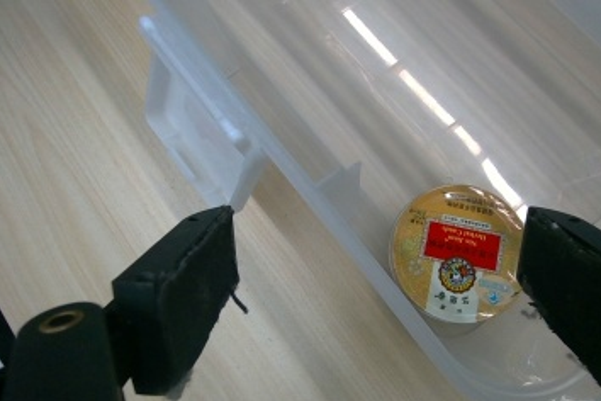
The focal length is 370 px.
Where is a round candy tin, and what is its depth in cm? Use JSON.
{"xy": [459, 228], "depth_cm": 18.4}
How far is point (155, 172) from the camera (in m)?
0.222
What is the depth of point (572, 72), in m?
0.231
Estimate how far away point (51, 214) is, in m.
0.218
